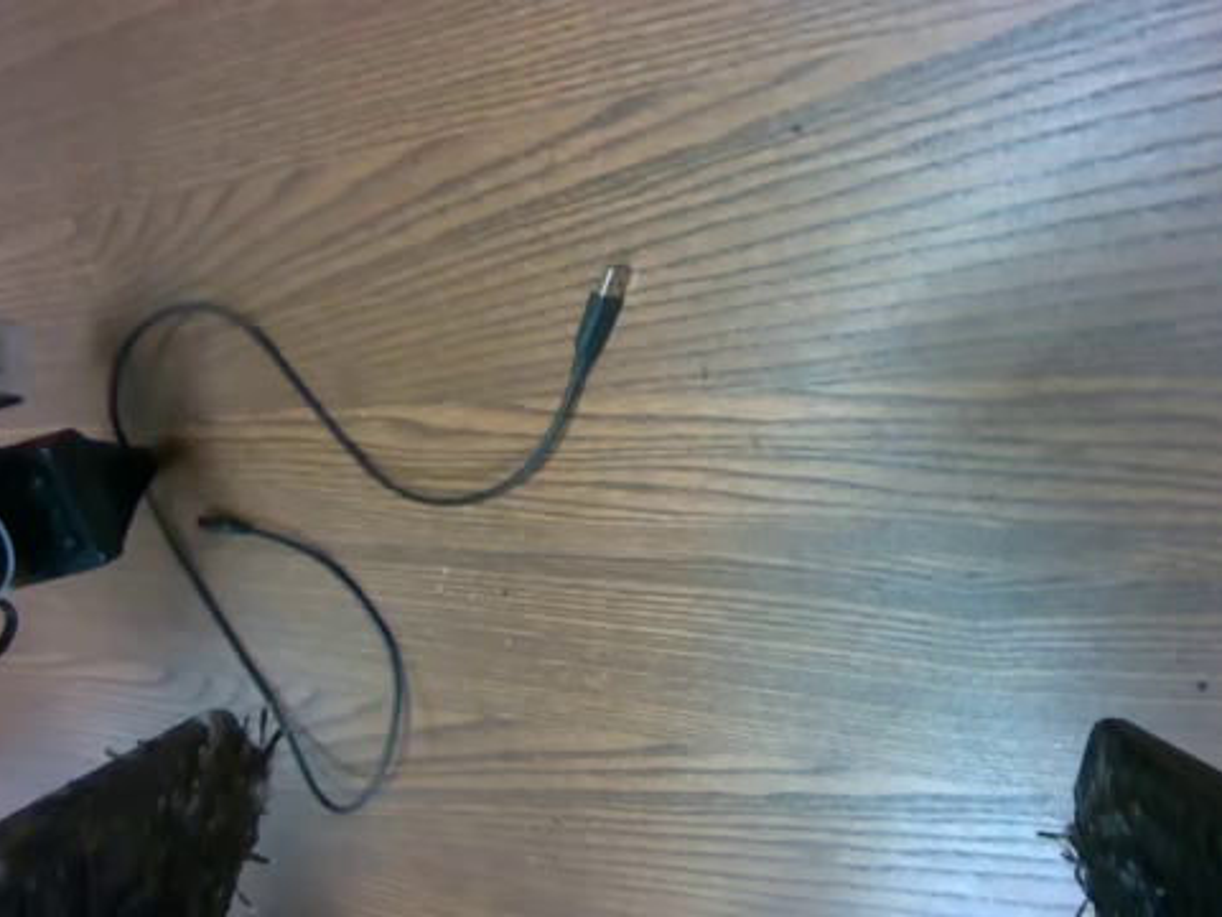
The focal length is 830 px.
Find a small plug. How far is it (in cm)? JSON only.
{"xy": [604, 301], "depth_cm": 35.1}
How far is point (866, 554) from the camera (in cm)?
32.9
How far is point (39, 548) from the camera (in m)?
0.387
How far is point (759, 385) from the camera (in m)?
0.332
